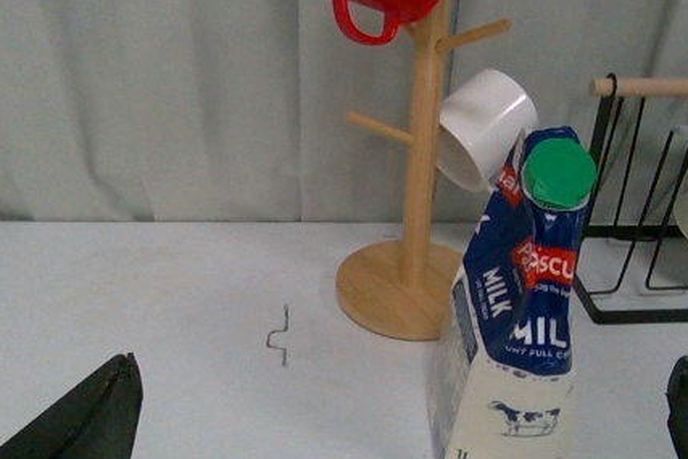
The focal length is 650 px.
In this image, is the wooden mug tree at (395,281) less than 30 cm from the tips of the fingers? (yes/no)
No.
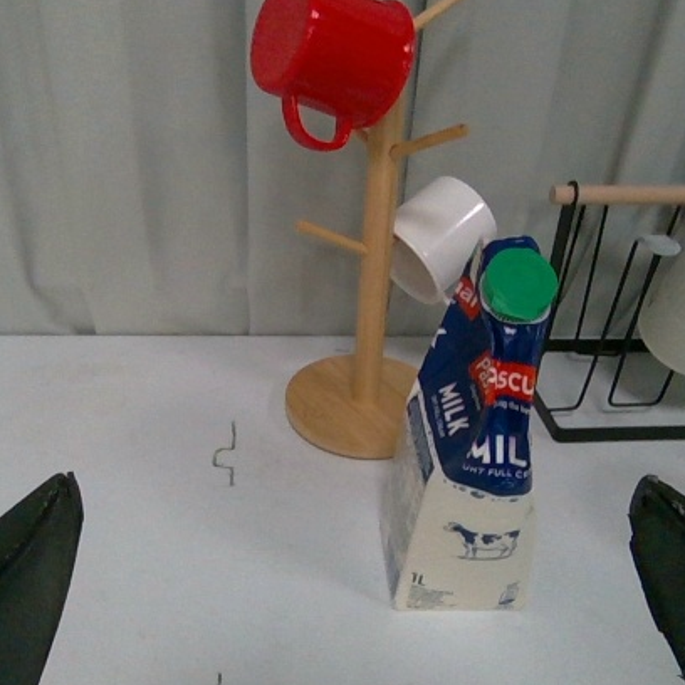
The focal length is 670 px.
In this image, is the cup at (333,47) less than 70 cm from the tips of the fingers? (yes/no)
Yes.
